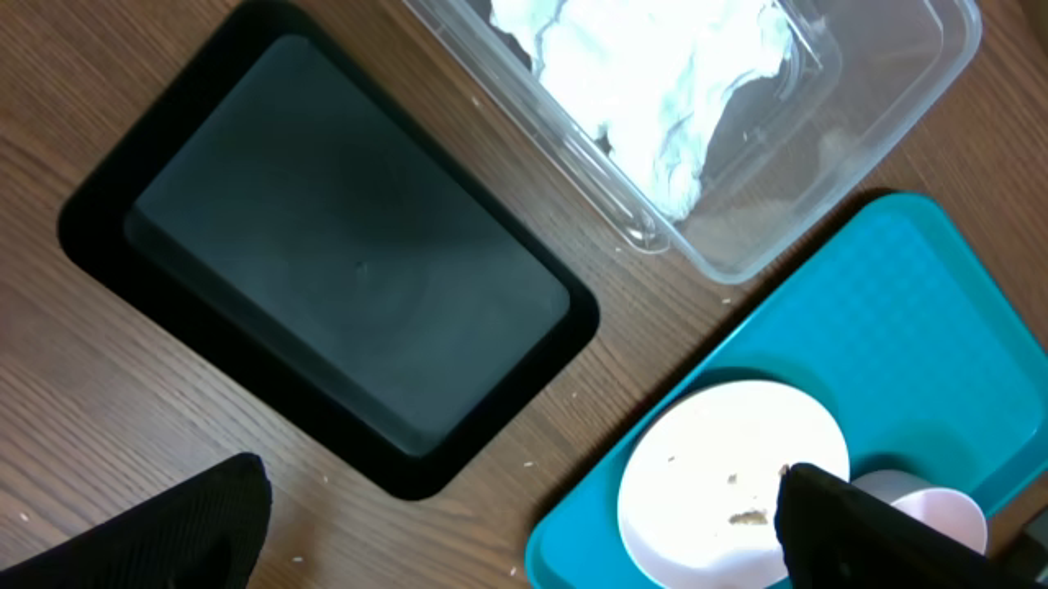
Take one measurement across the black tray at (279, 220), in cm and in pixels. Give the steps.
Actual span: about 29.4 cm
Edge pixels: (155, 105), (494, 433)
Span in the image = sqrt((494 - 155)^2 + (433 - 105)^2) = 472 px
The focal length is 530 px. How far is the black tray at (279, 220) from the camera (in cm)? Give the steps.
Distance = focal length * actual span / span in the image = 530 * 29.4 / 472 = 33.0 cm
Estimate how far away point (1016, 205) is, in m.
0.408
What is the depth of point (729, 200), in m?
0.372
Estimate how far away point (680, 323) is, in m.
0.390
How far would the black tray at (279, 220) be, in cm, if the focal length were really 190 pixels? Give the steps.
Distance = focal length * actual span / span in the image = 190 * 29.4 / 472 = 11.8 cm
